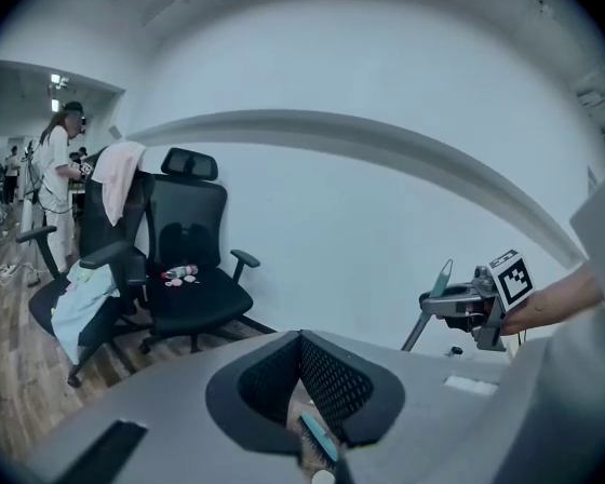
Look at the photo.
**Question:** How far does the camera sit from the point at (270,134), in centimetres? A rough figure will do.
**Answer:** 93

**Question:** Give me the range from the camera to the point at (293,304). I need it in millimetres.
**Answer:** 1057

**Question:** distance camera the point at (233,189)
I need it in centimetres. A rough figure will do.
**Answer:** 105

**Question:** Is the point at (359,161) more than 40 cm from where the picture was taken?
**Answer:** yes

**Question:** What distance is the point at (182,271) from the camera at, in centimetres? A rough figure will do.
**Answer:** 84

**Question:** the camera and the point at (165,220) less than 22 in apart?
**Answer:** no

